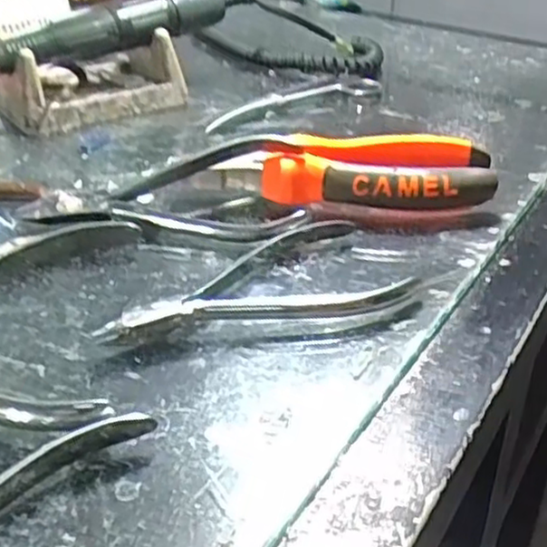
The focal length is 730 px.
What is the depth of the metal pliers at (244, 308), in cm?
28.1
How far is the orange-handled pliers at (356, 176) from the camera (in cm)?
35.4
